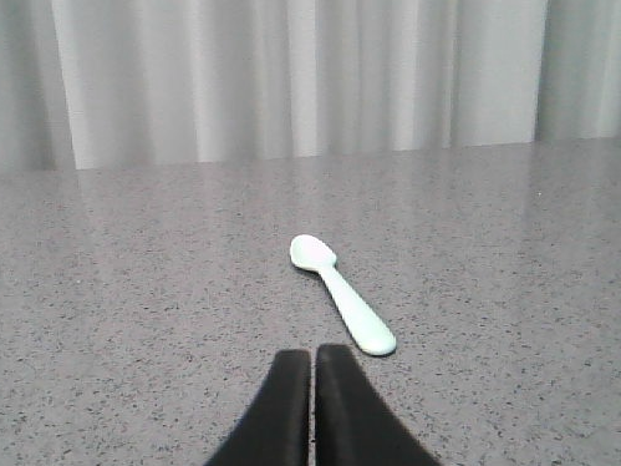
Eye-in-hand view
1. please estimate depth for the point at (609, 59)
The point at (609, 59) sits about 0.773 m away.
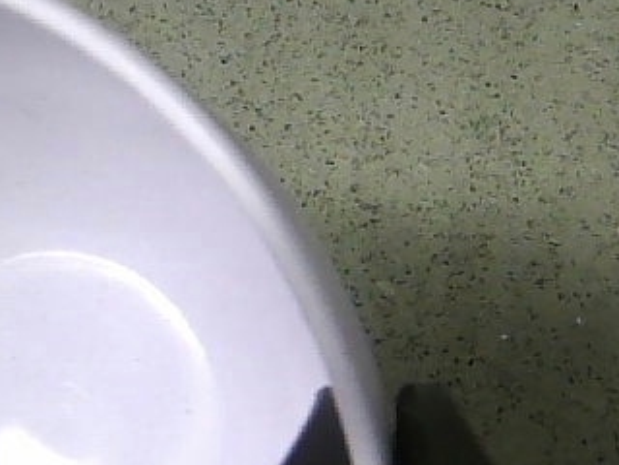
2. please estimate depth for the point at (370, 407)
The point at (370, 407) sits about 0.106 m away.
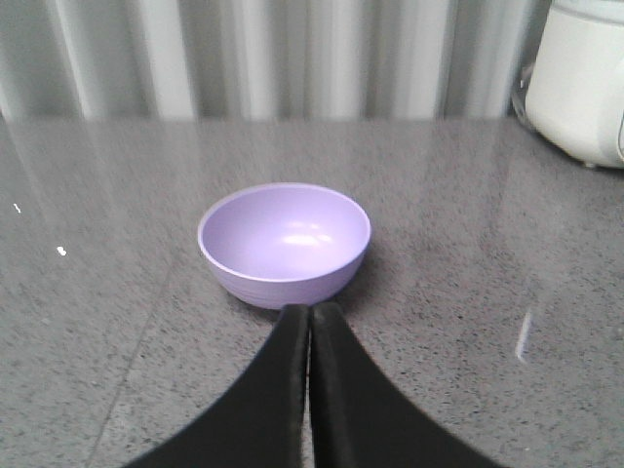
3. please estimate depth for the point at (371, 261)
The point at (371, 261) sits about 0.428 m away.
